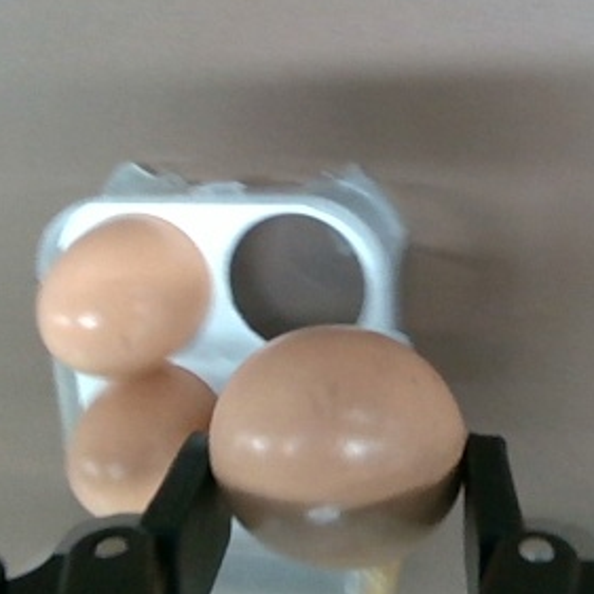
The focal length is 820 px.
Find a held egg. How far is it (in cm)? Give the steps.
Position in the image: (339, 436)
Edges: (211, 426), (459, 466)
Apparent span = sqrt((459 - 211)**2 + (466 - 426)**2) = 251 px
True span ~ 4.4 cm
Distance from the camera = focal length * true span / apparent span = 820 * 4.4 / 251 = 14.4 cm
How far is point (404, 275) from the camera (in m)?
0.254
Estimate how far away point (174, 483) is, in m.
0.137
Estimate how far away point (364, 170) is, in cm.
24.9
